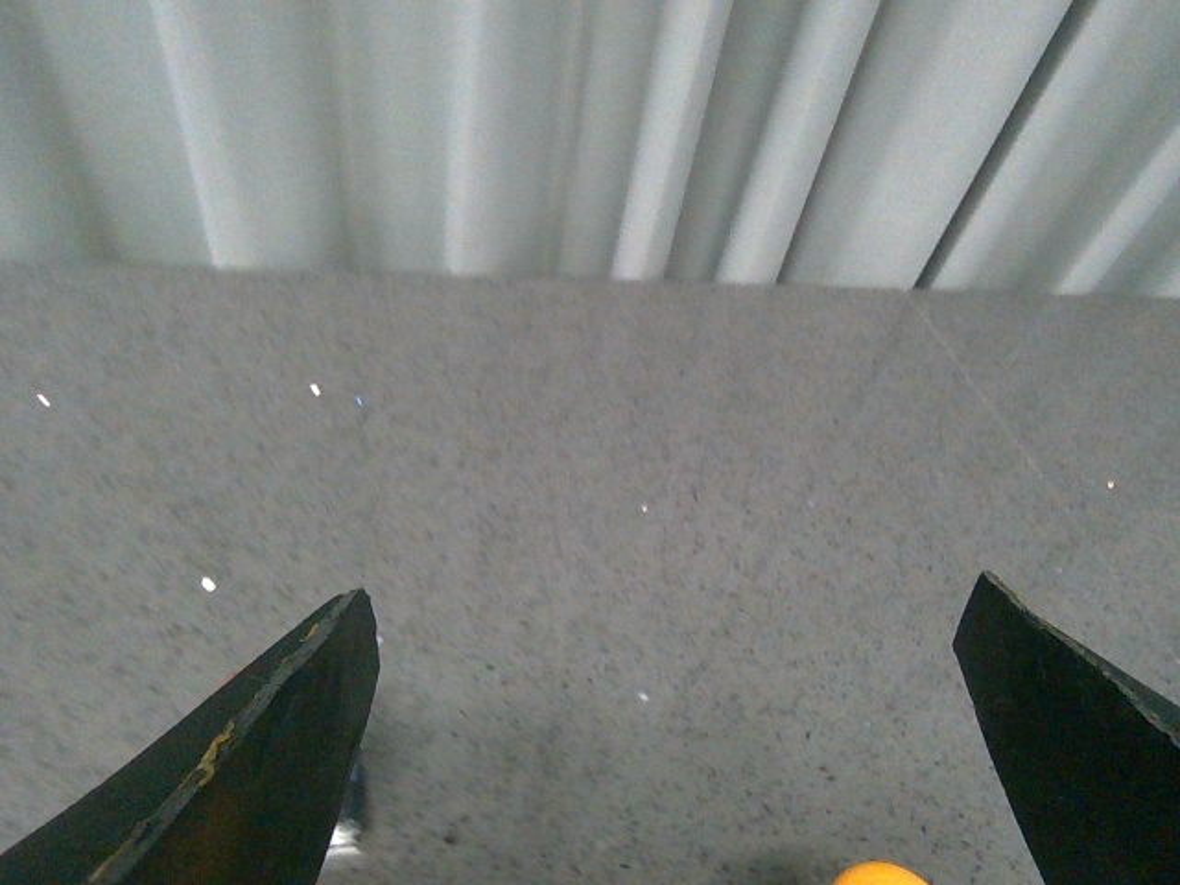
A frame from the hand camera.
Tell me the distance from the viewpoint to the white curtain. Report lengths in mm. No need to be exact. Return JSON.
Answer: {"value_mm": 495}
